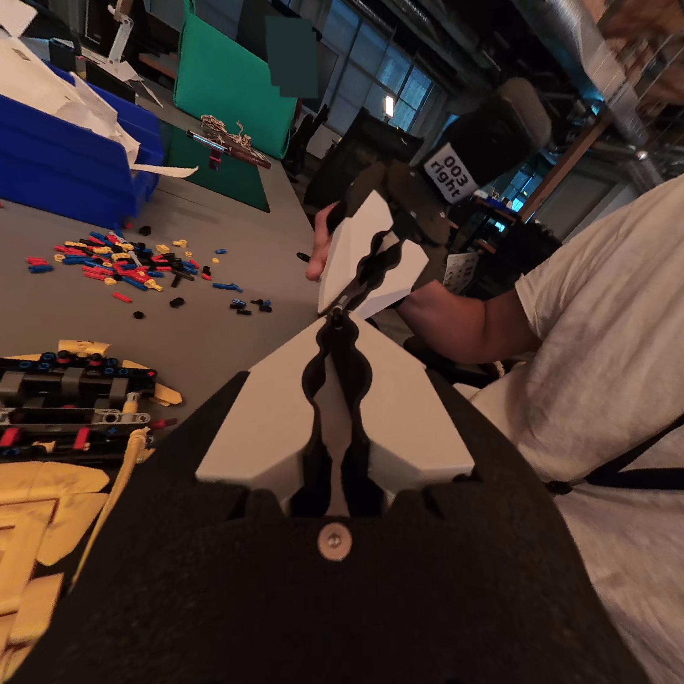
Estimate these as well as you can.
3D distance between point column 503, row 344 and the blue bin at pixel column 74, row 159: 542 mm
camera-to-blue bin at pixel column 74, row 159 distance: 285 mm
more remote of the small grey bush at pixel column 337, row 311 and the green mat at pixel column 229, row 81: The green mat
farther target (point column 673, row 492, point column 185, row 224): Point column 185, row 224
